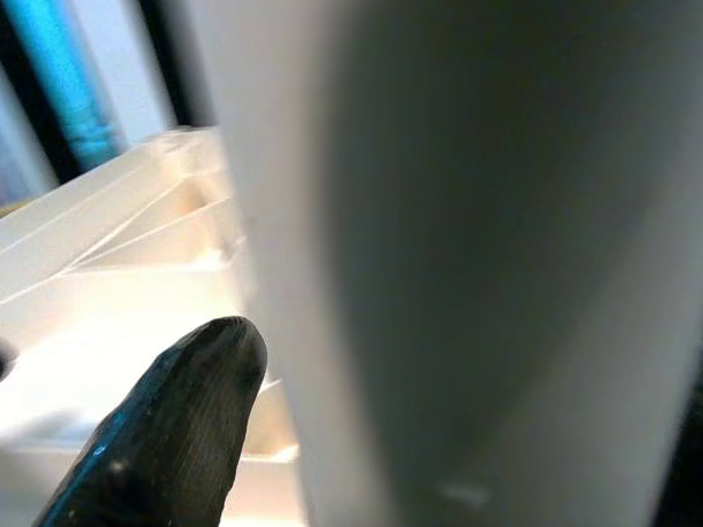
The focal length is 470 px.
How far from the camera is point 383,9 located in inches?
4.01

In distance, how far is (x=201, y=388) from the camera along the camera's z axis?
0.07 m

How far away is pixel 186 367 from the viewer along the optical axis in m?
0.07

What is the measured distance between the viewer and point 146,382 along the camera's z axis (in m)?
0.07

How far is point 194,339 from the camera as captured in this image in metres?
0.08

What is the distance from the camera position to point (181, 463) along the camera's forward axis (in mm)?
64

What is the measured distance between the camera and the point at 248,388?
89 millimetres

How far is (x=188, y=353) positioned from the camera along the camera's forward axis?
76 millimetres

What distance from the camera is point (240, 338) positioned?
89mm
